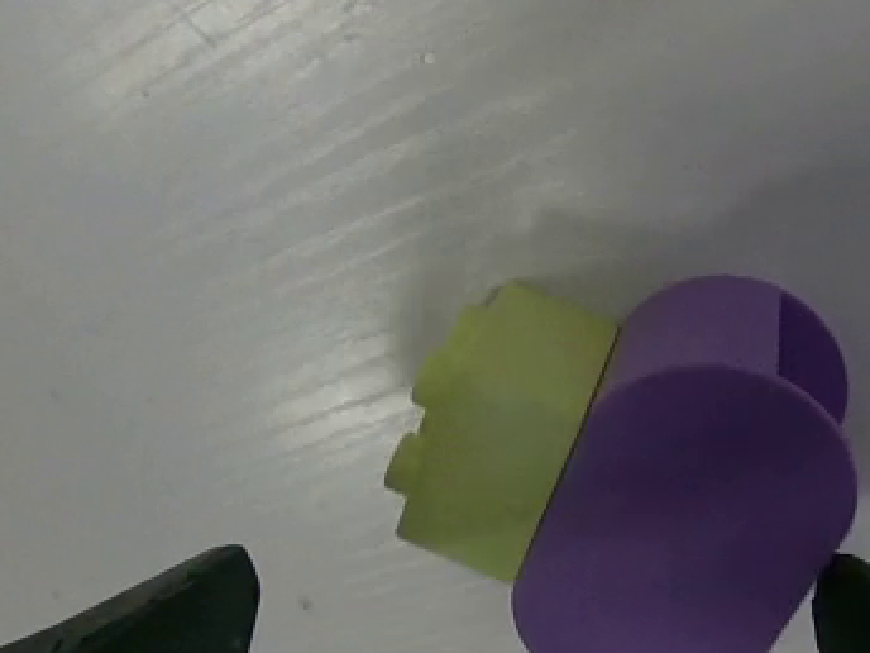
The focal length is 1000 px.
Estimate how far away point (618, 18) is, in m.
0.138
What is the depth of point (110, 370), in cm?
18.6
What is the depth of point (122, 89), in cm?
15.8
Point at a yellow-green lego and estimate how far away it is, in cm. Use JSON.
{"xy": [504, 393], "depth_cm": 13.9}
